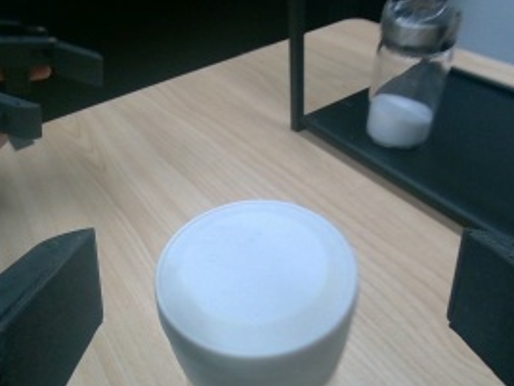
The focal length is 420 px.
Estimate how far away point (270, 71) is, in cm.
58.3
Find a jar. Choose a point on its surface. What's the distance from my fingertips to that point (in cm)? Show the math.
Where the fingertips would meet: at (271, 244), depth ≈ 11.2 cm
Jar: at (419, 23), depth ≈ 31.8 cm
Ahead = object depth - fingertip depth = 31.8 - 11.2 = 20.6 cm
Right of the fingertips ≈ 13.0 cm
Down from the fingertips ≈ -15.8 cm
Straight-line distance = √(ahead² + right² + down²) = √(20.6² + 13.0² + (-15.8)²) = 29.0 cm
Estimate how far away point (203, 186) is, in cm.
40.0
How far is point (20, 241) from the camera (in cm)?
36.3
